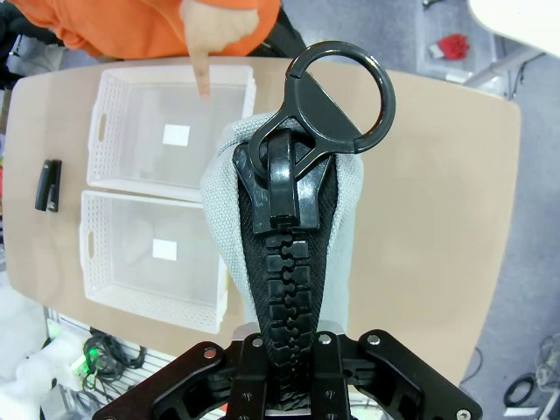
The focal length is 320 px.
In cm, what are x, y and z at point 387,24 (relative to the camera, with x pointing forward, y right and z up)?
(124.9, 49.7, 89.0)

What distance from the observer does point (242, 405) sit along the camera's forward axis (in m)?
0.077

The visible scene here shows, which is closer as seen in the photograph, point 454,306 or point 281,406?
point 281,406

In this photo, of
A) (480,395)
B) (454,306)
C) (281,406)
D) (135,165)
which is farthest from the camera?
(480,395)

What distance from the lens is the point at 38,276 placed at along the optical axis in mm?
643

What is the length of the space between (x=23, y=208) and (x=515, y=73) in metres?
2.037

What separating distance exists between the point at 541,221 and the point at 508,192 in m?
1.203

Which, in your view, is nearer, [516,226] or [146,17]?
[146,17]

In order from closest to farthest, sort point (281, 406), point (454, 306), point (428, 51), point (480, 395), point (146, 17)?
point (281, 406), point (146, 17), point (454, 306), point (428, 51), point (480, 395)

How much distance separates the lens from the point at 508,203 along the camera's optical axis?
0.466 meters

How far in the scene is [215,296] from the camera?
56.4 centimetres

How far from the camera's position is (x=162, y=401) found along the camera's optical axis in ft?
0.257

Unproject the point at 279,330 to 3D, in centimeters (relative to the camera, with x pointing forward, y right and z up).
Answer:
(9.8, -0.1, -3.7)

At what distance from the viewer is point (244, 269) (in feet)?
0.336

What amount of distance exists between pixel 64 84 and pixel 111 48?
0.210 m

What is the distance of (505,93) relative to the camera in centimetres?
118.5

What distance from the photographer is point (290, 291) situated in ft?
0.321

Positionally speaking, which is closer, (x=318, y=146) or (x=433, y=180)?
(x=318, y=146)

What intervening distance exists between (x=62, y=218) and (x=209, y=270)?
1.254ft

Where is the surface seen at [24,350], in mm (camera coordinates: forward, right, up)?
(1422, -1659, -875)

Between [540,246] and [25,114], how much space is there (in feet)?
7.022

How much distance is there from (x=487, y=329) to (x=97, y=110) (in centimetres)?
181.6

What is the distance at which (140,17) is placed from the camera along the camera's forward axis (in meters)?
0.415
